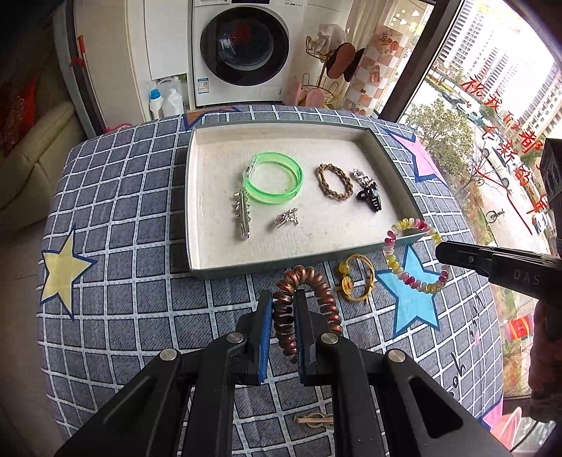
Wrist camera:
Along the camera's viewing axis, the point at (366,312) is 8.7 in out.
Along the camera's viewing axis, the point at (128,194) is 9.2 in out.
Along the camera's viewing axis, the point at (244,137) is 11.7 in out.
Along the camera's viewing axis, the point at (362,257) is 9.2 in out.
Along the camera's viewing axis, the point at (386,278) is 9.5 in out.
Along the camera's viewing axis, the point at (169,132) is 11.5 in out.
